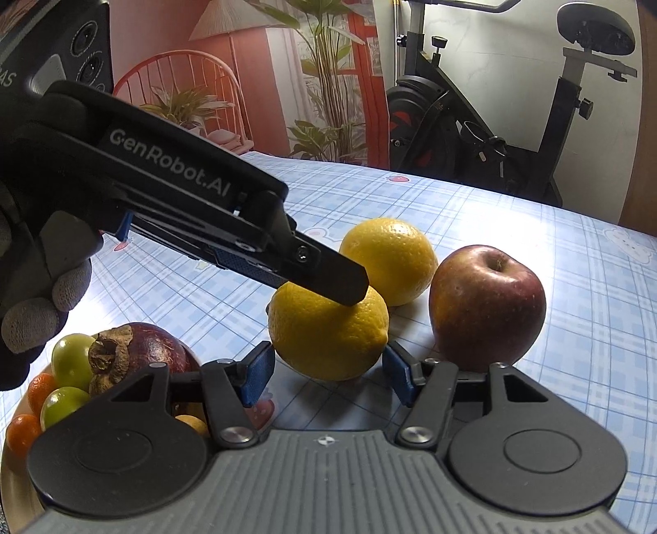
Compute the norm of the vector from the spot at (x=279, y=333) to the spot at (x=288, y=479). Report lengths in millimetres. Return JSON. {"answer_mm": 82}
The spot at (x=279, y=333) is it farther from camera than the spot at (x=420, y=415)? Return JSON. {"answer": true}
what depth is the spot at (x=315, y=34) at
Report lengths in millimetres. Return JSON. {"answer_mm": 740}
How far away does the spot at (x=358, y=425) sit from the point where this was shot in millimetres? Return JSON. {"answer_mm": 136}
